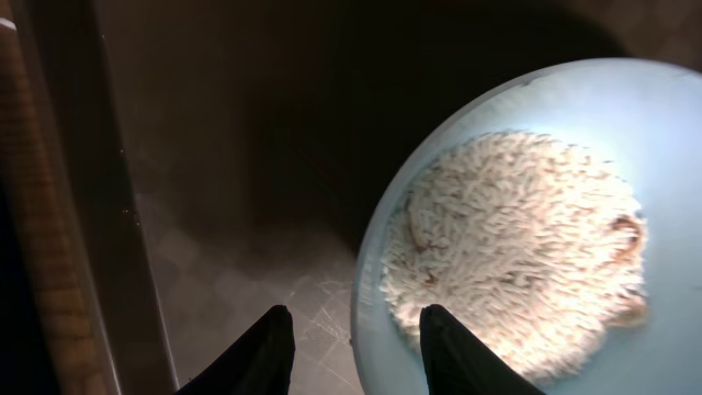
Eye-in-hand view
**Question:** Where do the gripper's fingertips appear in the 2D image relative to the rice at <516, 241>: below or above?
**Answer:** In the 2D image, the gripper's fingertips are below the rice at <516, 241>.

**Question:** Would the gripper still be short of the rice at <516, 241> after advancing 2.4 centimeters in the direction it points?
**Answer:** yes

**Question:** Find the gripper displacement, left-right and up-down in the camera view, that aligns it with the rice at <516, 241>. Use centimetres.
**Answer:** Translate 6 centimeters to the right and 0 centimeters up.

